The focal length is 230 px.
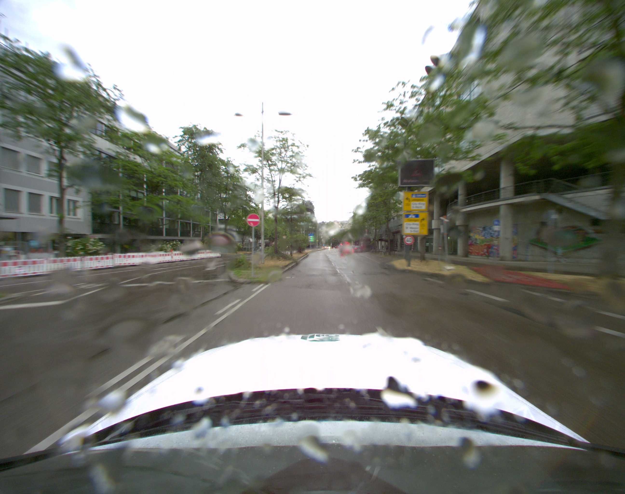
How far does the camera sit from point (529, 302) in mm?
6319

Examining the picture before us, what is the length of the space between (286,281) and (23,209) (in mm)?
24358

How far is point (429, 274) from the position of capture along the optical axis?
11.8 m

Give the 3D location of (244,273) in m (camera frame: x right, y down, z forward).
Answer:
(-3.87, 1.50, 12.58)

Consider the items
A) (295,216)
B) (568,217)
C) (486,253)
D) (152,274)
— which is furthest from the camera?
(295,216)

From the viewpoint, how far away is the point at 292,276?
41.4 feet

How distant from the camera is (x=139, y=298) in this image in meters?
7.43

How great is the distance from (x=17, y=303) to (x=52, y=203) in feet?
71.2

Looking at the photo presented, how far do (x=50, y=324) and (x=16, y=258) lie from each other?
56.7ft

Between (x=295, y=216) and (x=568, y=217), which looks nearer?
(x=568, y=217)

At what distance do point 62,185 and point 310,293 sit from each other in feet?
93.1

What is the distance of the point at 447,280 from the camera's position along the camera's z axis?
10.1 metres

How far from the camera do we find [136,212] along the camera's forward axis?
903 inches

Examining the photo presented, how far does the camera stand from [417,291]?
7882 mm

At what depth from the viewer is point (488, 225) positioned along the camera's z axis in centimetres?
2209

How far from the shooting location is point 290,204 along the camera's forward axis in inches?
1174

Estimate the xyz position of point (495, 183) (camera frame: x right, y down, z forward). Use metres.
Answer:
(21.41, -7.36, 28.06)

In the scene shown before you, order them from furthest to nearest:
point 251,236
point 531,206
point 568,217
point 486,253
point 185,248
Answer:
point 251,236
point 185,248
point 486,253
point 531,206
point 568,217

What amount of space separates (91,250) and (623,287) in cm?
3083

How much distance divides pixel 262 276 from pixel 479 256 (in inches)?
875

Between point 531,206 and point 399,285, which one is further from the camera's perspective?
point 531,206

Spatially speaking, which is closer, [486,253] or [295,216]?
[486,253]

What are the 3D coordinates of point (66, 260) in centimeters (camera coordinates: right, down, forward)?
(-1693, 99, 1581)
